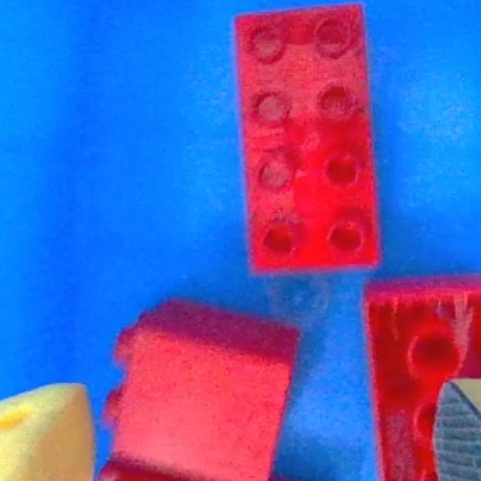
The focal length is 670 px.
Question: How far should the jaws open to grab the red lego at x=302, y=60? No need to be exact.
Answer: ~3 cm

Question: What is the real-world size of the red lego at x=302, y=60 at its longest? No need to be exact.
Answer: ~6 cm

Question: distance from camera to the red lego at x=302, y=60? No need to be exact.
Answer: ~16 cm

